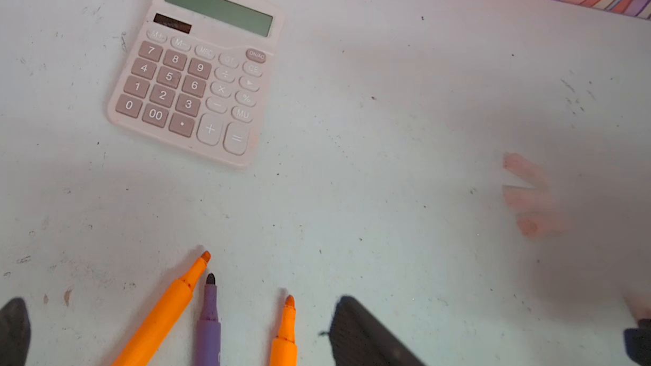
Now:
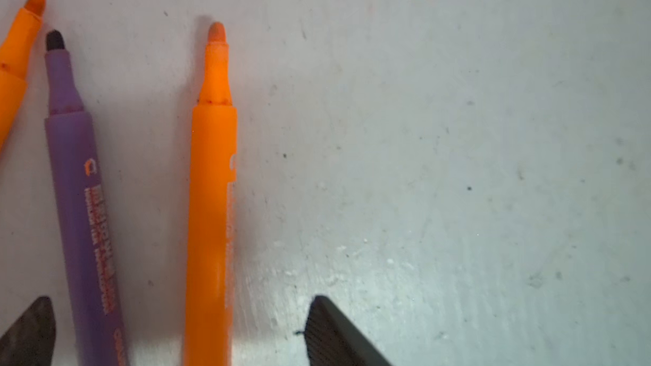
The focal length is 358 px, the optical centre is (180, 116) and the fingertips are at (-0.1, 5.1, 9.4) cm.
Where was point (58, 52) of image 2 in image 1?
[212, 285]
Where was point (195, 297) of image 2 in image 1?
out of view
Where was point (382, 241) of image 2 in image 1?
out of view
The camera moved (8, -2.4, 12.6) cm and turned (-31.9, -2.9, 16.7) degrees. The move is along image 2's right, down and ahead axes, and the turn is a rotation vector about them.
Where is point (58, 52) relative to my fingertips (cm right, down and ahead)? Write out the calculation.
Same point in image 1: (212, 285)
Lens distortion: small
With the camera's turn undone = (212, 285) rotated by (31.9, 2.9, -16.7) degrees = (243, 60)
Disparity in x = 243 − 58 = 185 px
Pixels from centre = 243 − 180 = 63 px
Depth = (focal length × move right − pixels from centre × move ahead) ÷ disparity = (358 × 8 − 63 × 12.6) ÷ 185 = (2864 − 793.8) ÷ 185 = 2070.2 ÷ 185 = 11.2 cm
Right of the camera = (x − centre x) × depth ÷ focal length = (58 − 180) × 11.2 ÷ 358 = -3.8 cm
Down from the camera = (y − centre y) × depth ÷ focal length = (52 − 116) × 11.2 ÷ 358 = -2.0 cm
From the fingertips = (right, down, depth) − fingertips = (-3.8, -2.0, 11.2) − (-0.1, 5.1, 9.4) = (-3.7, -7.1, 1.8) cm
If I closed now, would that point be between the fingertips? no
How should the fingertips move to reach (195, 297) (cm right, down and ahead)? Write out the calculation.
Same point in image 1: out of view, so can't triangulate
Depth ≈ 11.3 cm
Right of the camera ≈ 0.5 cm
Down from the camera ≈ 5.4 cm
From the fingertips = (right, down, depth) − fingertips = (0.5, 5.4, 11.3) − (-0.1, 5.1, 9.4) = (0.6, 0.3, 1.9) cm
If I closed now, would that point be between the fingertips? no
